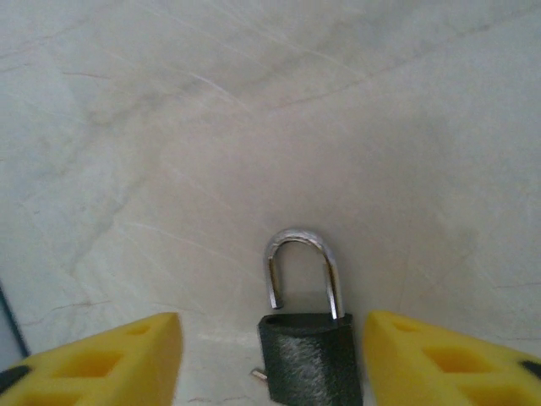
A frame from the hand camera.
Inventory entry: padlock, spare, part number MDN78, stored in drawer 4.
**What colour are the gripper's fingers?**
Yellow

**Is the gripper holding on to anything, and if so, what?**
Nothing that I can clearly see

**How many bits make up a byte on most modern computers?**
Eight bits

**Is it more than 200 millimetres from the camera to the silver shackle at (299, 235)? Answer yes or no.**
No.

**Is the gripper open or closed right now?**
Open

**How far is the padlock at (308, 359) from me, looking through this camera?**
98 millimetres.

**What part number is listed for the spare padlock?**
The spare padlock's part number is MDN78.

